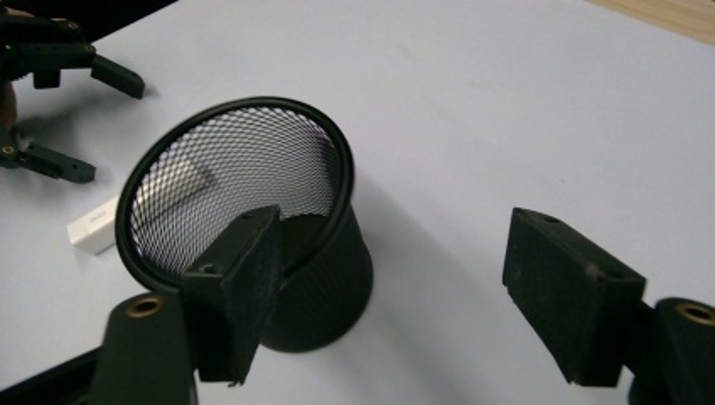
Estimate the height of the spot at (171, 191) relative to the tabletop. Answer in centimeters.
about 8.1 centimetres
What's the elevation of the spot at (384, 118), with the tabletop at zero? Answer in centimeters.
about 0.0 centimetres
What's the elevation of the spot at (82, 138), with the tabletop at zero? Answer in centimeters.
about 0.0 centimetres
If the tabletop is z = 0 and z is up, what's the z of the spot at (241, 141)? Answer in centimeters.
about 7.9 centimetres
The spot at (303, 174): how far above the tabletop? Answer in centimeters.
about 4.8 centimetres
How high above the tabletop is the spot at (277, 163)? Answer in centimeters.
about 5.9 centimetres
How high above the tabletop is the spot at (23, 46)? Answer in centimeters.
about 6.5 centimetres
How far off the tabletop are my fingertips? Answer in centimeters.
about 10.5 centimetres
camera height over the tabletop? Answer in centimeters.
about 20.4 centimetres
